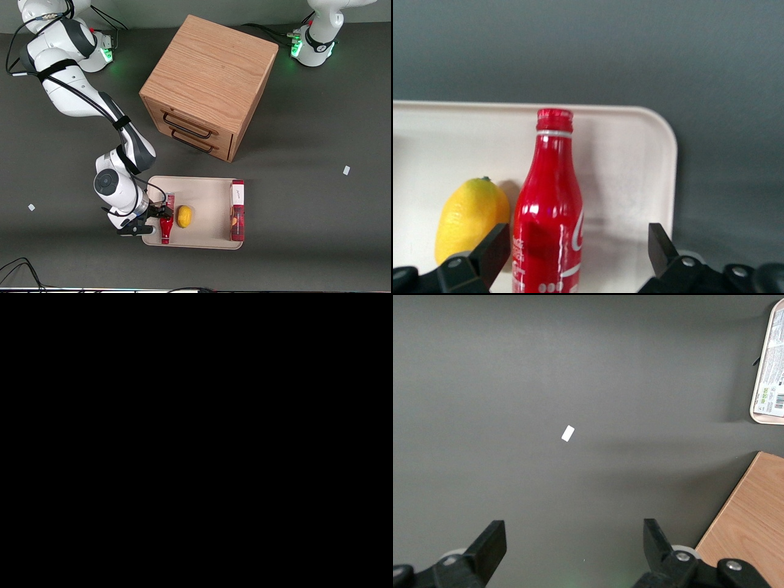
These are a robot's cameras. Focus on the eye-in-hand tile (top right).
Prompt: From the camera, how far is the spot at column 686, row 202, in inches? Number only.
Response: 8

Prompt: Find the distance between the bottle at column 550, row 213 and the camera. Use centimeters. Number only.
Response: 16

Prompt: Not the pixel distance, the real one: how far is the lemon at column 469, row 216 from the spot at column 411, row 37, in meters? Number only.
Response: 0.24

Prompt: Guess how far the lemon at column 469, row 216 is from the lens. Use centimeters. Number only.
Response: 18

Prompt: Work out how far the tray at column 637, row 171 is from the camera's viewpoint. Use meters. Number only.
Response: 0.21

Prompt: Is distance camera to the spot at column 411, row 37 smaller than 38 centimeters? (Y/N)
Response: Y

